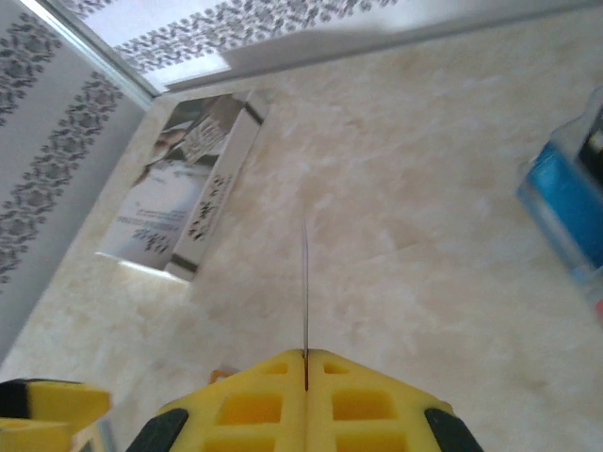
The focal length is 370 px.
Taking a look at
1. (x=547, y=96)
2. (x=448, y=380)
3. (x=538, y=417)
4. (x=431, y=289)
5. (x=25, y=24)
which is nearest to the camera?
(x=538, y=417)

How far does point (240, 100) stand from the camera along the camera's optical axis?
0.51 m

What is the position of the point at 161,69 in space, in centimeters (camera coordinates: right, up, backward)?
(-27.5, 31.6, -72.3)

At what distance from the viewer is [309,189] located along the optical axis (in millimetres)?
422

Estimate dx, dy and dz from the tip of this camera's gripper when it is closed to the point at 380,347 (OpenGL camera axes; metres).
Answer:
(0.063, -0.060, -0.209)

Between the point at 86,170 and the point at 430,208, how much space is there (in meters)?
0.69

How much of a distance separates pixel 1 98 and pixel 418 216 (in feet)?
2.33

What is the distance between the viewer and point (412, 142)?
0.38 m

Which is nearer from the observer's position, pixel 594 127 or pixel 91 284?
pixel 594 127

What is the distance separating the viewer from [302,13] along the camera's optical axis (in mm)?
493

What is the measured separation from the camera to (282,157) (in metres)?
0.47

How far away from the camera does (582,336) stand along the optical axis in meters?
0.24

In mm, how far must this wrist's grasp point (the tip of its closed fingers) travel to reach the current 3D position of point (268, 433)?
37

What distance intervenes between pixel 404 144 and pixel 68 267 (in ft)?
1.93

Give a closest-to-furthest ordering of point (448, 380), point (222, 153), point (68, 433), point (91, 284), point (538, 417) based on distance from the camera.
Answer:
point (68, 433)
point (538, 417)
point (448, 380)
point (222, 153)
point (91, 284)

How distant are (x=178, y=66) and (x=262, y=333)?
56.3cm

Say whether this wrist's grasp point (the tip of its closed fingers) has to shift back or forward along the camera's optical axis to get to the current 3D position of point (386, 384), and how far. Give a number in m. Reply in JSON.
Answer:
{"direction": "back", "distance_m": 0.021}

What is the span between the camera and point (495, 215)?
11.89 inches

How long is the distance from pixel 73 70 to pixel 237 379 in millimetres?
828

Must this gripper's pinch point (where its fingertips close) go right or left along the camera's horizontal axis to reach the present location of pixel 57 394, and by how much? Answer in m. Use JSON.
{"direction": "left", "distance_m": 0.194}

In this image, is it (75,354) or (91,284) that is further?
(91,284)

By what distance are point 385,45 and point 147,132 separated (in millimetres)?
473

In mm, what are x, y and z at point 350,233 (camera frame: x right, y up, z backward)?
(48, -3, -368)

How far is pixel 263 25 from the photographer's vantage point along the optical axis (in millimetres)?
536

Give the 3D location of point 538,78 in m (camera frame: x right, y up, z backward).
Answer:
(0.217, 0.139, -0.336)

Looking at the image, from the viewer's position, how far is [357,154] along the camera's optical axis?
1.340ft
